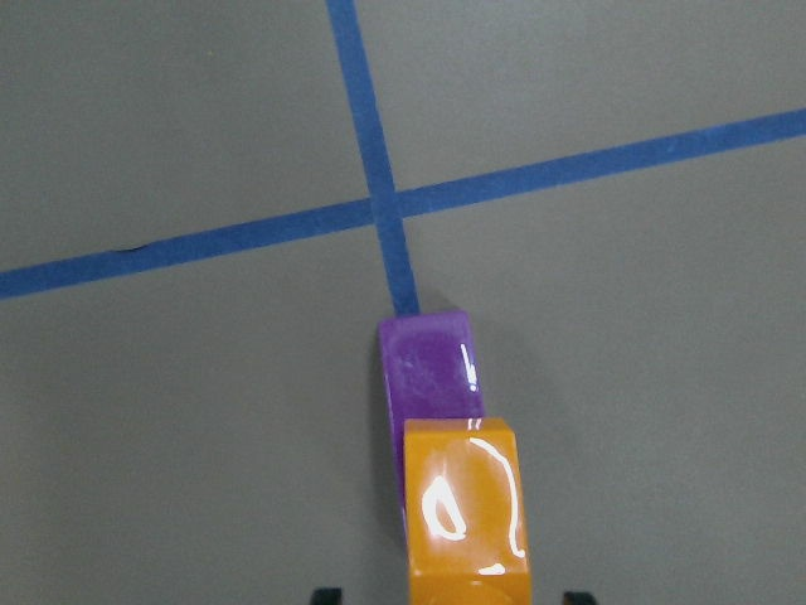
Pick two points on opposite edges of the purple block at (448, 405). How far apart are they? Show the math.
True size ~ 3.1 cm
Edge pixels: (389, 413), (481, 401)
Apparent size = sqrt((481 - 389)**2 + (413 - 401)**2) = 93 px
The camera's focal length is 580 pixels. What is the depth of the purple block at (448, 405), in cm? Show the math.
Distance from the camera = focal length * true size / apparent size = 580 * 3.1 / 93 = 19.3 cm
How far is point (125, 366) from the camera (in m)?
0.22
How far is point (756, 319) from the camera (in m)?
0.22
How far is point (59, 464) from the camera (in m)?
0.22
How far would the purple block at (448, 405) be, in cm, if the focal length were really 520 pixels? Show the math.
Distance from the camera = focal length * true size / apparent size = 520 * 3.1 / 93 = 17.3 cm
